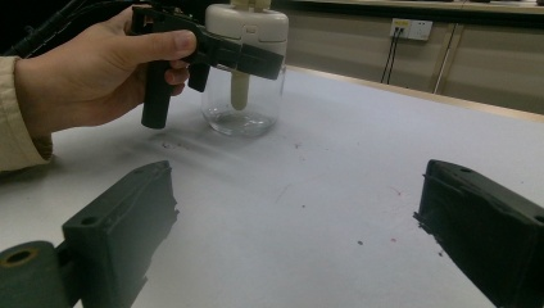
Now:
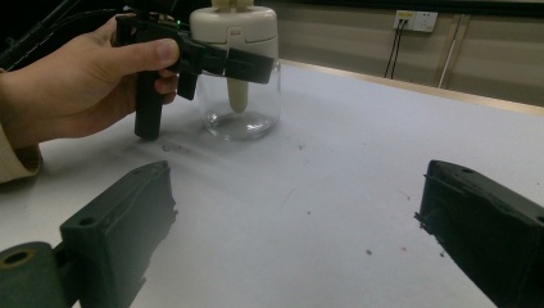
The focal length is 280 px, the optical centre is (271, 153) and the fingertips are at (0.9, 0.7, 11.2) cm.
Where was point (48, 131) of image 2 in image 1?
[65, 117]
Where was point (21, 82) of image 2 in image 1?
[39, 68]
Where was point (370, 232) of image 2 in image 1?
[361, 225]
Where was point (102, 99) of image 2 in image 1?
[118, 86]
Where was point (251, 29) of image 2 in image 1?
[266, 29]
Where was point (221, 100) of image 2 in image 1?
[222, 98]
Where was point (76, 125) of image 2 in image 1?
[93, 111]
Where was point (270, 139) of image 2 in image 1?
[268, 137]
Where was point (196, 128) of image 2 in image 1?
[200, 126]
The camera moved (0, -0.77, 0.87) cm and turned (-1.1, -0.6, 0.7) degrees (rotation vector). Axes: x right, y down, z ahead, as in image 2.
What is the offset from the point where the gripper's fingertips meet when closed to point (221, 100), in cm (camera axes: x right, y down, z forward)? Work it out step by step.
Same point in image 1: (222, 98)
Lens distortion: small
Without the rotation = (222, 98) rotated by (1.1, 0.6, -0.7) degrees = (224, 93)
Parallax in y = 93 − 100 = -7 px, too small to triangulate
Depth ≈ 25.7 cm
Right of the camera = (x − centre x) × depth ÷ focal length = (221 − 271) × 25.7 ÷ 280 = -4.6 cm
Down from the camera = (y − centre y) × depth ÷ focal length = (100 − 153) × 25.7 ÷ 280 = -4.9 cm
Offset = (right, down, depth) − fingertips = (-4.6, -4.9, 25.7) − (0.9, 0.7, 11.2) = (-5.5, -5.6, 14.5) cm
Between the fingers? no
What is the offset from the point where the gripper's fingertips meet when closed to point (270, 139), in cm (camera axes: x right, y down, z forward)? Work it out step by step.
Same point in image 1: (268, 137)
Lens distortion: small
Without the rotation = (268, 137) rotated by (1.1, 0.6, -0.7) degrees = (271, 132)
Parallax in y = 132 − 139 = -7 px, too small to triangulate
Depth ≈ 28.3 cm
Right of the camera = (x − centre x) × depth ÷ focal length = (270 − 271) × 28.3 ÷ 280 = -0.1 cm
Down from the camera = (y − centre y) × depth ÷ focal length = (139 − 153) × 28.3 ÷ 280 = -1.4 cm
Offset = (right, down, depth) − fingertips = (-0.1, -1.4, 28.3) − (0.9, 0.7, 11.2) = (-1.0, -2.1, 17.1) cm
Between the fingers? no
